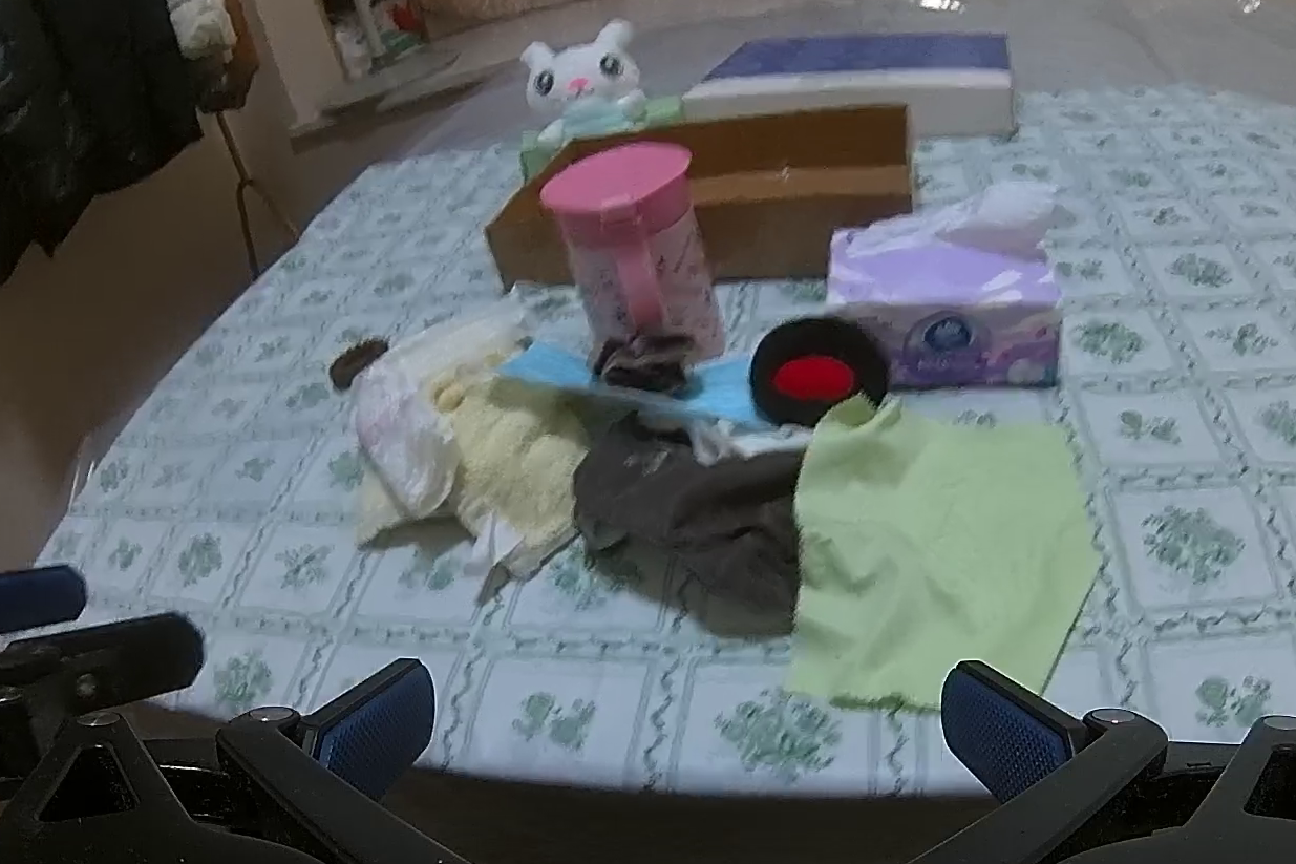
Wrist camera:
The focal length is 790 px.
**Question:** To put the green cloth near (942, 542) where the blue face mask is, should it go right or left in the photo?
**Answer:** left

**Question:** Should the tissue pack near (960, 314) go left or right if it is to be horizontally centred in this photo?
**Answer:** left

**Question:** Is the tissue pack found to the left or right of the pink-lidded cup in this wrist-cam image?
**Answer:** right

**Question:** For reaching the green cloth near (942, 542), does the pink-lidded cup go up or down in the picture?
**Answer:** down

